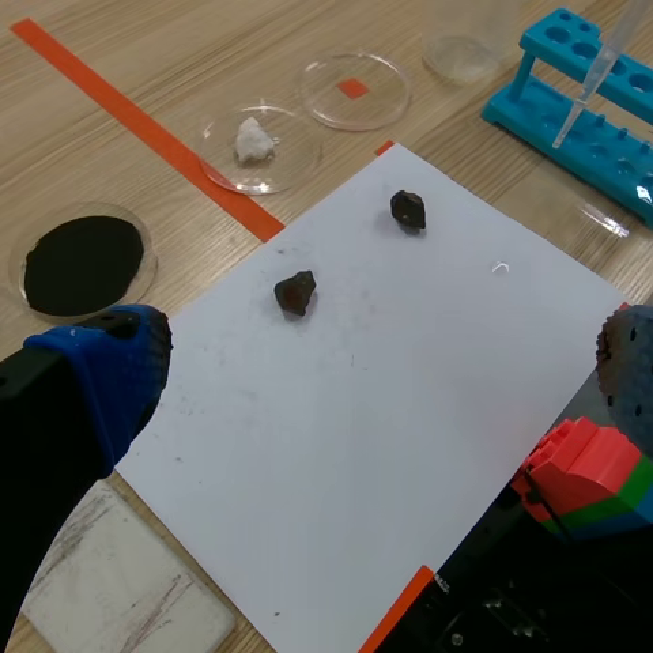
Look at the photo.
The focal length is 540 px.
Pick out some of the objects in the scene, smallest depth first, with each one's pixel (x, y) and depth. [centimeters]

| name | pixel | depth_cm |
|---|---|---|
| white paper sheet | [339, 412] | 30.6 |
| dark brown rock | [293, 294] | 32.7 |
| black powder | [83, 265] | 34.2 |
| petri dish | [78, 261] | 34.4 |
| dark brown rock | [408, 210] | 36.1 |
| white rock | [252, 143] | 39.0 |
| petri dish | [298, 148] | 40.1 |
| clear plastic cup | [465, 41] | 42.8 |
| petri dish | [355, 90] | 43.6 |

